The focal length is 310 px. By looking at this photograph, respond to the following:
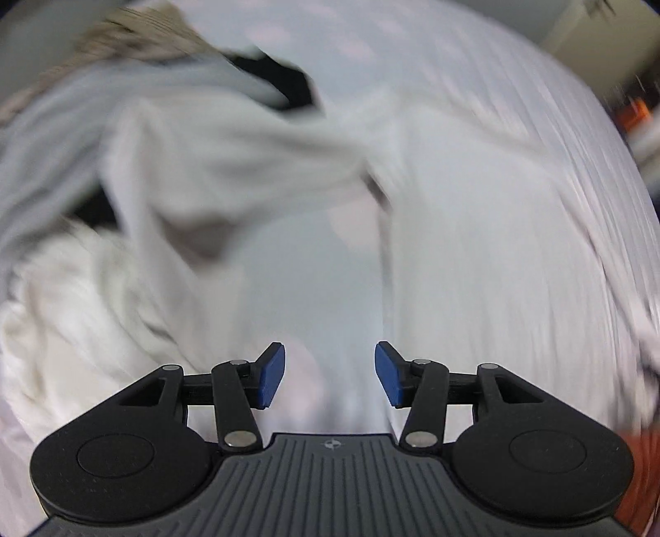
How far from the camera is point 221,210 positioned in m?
0.236

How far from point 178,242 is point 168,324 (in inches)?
2.68

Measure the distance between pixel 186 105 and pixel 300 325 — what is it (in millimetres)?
223

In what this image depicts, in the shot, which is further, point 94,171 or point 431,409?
point 94,171

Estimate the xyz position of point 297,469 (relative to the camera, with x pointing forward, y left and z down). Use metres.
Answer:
(0.051, 0.007, 0.039)

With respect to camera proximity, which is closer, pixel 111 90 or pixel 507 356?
pixel 111 90

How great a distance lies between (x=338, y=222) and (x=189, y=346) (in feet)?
0.602

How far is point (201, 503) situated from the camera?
1.52 inches

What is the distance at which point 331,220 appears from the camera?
30.1cm

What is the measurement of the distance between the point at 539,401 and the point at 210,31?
618 millimetres

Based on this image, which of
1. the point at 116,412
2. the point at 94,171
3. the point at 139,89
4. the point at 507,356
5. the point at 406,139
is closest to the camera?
the point at 116,412

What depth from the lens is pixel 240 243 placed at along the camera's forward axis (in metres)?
0.273

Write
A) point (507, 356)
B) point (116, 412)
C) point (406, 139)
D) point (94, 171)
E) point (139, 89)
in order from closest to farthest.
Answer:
point (116, 412) → point (94, 171) → point (139, 89) → point (507, 356) → point (406, 139)

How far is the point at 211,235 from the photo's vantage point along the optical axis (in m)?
0.252

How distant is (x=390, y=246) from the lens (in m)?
0.306

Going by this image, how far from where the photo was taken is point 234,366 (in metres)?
0.097

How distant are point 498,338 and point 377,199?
0.202 m

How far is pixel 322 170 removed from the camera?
31.8 centimetres

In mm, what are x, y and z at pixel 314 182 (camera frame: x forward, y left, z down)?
(312, 19, -96)

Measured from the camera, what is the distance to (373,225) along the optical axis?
309 mm

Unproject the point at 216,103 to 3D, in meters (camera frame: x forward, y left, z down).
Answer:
(0.233, 0.106, -0.155)

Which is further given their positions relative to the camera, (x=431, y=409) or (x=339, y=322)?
(x=339, y=322)

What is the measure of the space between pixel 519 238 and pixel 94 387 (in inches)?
19.26
